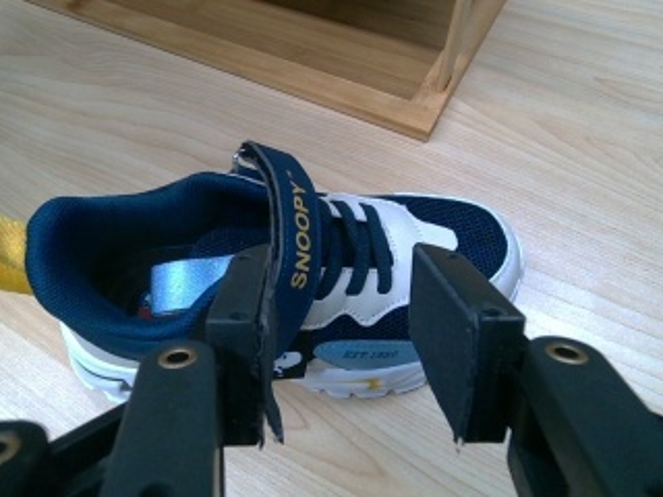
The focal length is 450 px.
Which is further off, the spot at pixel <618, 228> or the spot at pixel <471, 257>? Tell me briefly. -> I think the spot at pixel <618, 228>.
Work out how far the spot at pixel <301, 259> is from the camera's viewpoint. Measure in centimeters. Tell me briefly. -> Approximately 15.6 centimeters.
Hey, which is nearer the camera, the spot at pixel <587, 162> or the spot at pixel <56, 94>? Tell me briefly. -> The spot at pixel <587, 162> is closer to the camera.
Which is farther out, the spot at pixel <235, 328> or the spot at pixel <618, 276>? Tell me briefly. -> The more distant is the spot at pixel <618, 276>.
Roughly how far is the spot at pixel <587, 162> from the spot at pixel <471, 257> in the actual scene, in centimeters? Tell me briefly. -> 13.8 centimeters or so.
